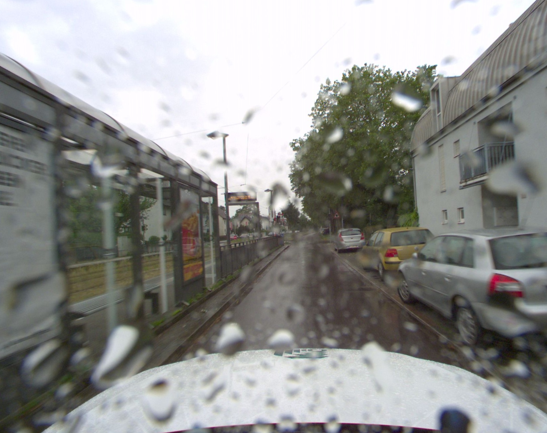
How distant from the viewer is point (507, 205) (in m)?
11.8

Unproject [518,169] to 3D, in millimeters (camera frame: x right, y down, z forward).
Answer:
(7776, -1471, 9700)

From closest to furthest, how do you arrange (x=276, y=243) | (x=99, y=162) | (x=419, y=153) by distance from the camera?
(x=99, y=162)
(x=419, y=153)
(x=276, y=243)

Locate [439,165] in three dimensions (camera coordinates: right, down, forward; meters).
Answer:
(8.36, -2.50, 15.69)

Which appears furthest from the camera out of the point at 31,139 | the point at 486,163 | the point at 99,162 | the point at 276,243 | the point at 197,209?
the point at 276,243

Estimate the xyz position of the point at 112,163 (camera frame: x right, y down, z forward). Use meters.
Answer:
(-1.96, -0.64, 4.17)

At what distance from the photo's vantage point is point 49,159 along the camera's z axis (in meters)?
3.07

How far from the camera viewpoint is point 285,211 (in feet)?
181

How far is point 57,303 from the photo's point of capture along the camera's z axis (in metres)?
3.01

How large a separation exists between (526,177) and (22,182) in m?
35.5

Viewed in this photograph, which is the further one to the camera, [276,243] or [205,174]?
[276,243]

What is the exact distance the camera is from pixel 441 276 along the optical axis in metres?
4.29

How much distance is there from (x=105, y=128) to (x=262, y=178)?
1804 inches

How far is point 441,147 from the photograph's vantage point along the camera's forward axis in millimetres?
15519

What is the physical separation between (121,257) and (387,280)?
22.8ft

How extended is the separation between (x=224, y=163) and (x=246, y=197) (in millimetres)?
6455

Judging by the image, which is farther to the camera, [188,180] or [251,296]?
[251,296]

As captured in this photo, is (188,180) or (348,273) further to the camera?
(348,273)

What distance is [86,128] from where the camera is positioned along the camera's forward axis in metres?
3.58

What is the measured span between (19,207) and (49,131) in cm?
3153

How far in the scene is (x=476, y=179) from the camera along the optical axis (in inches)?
421

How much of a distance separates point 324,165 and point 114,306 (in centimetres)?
2421

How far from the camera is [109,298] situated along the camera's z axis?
14.1ft
